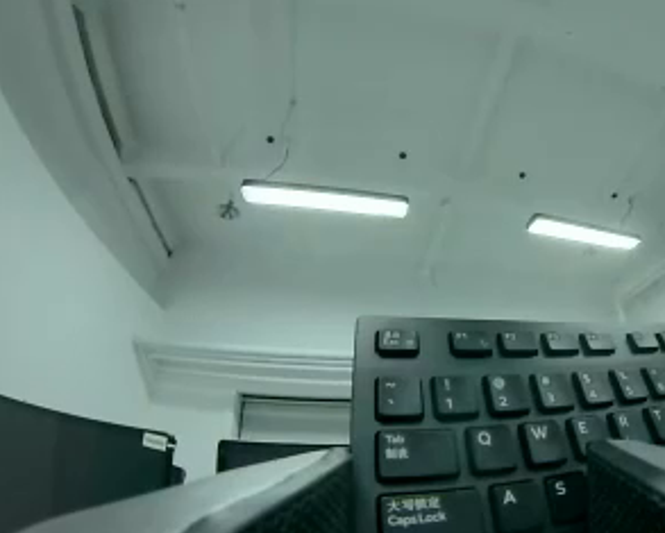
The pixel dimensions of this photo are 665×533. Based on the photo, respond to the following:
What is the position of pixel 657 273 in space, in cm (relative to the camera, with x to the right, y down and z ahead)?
(334.5, 3.8, 252.0)

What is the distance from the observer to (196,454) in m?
3.153

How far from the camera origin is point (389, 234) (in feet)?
11.230

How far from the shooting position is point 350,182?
2.970 m

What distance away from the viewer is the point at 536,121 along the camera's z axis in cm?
222.3

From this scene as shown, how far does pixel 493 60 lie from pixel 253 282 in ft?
9.829

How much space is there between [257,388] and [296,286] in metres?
1.073

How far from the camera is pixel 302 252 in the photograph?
3865mm

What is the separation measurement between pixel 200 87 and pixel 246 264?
182.7 centimetres

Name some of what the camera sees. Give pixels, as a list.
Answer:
- keyboard (486, 477)

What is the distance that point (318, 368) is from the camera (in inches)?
124.73

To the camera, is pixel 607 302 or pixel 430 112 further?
pixel 607 302

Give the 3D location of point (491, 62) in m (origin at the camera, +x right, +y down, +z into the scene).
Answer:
(0.970, -1.427, 1.973)

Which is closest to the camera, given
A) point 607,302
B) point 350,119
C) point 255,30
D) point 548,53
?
point 548,53

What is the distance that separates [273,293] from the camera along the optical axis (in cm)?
365.3

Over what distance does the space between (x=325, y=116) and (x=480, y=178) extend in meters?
1.398

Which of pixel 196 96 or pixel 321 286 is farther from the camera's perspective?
pixel 321 286

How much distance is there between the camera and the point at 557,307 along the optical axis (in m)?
3.272
